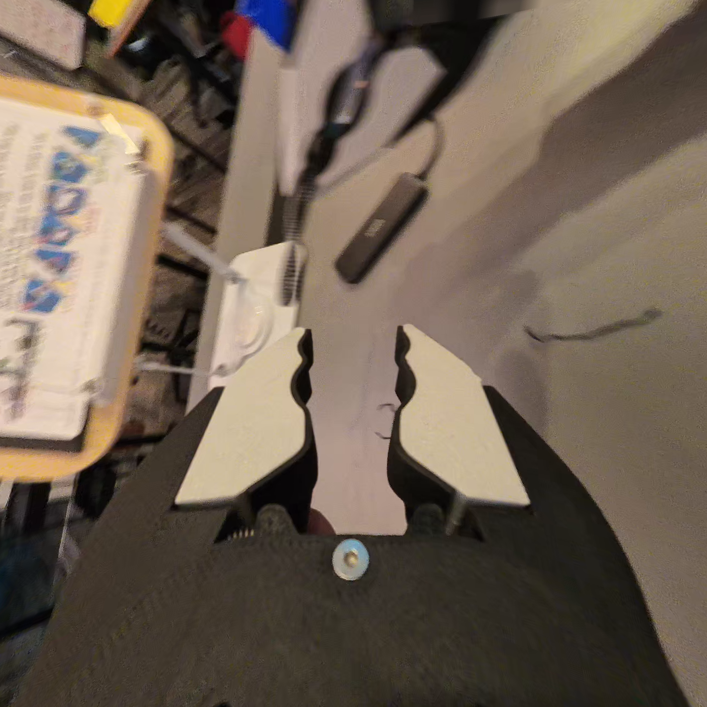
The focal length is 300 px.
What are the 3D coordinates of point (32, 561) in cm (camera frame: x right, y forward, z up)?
(-357.8, 331.1, -232.4)

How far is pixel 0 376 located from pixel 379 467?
1.059 ft

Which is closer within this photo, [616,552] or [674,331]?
[616,552]

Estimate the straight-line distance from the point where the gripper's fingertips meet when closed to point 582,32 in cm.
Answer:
31.5

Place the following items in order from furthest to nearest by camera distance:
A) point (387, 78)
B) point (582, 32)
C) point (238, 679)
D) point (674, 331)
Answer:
point (582, 32) → point (674, 331) → point (387, 78) → point (238, 679)

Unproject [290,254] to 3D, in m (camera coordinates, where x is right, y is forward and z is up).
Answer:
(-0.037, 0.176, 0.059)

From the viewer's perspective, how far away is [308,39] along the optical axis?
134 millimetres

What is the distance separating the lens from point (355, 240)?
0.322 m

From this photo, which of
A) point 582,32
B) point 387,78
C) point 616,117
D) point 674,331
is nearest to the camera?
point 387,78

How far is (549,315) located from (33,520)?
7.208ft

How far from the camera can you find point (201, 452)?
71 millimetres

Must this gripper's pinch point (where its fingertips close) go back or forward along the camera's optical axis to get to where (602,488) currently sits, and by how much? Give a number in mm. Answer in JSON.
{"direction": "forward", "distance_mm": 45}

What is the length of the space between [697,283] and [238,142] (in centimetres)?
63.3

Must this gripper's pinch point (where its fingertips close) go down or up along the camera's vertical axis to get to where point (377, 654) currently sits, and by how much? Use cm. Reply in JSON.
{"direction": "down", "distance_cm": 5.1}

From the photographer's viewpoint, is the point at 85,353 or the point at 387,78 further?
the point at 85,353

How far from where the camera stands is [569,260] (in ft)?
0.709

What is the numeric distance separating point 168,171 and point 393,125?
0.241 meters

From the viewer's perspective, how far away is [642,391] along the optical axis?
0.602ft

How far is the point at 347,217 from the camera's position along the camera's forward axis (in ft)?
1.142

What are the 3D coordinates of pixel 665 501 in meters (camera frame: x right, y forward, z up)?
(0.180, 0.171, -0.085)

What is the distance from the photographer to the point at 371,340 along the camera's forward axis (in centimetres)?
30.4

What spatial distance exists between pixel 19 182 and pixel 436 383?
1.250 ft

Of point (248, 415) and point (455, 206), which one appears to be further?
point (455, 206)

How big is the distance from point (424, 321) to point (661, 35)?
0.822 feet

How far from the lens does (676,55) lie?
199 mm

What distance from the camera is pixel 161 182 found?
0.281 meters

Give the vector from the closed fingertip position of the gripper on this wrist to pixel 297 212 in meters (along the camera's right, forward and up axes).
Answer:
(-0.033, 0.032, 0.073)
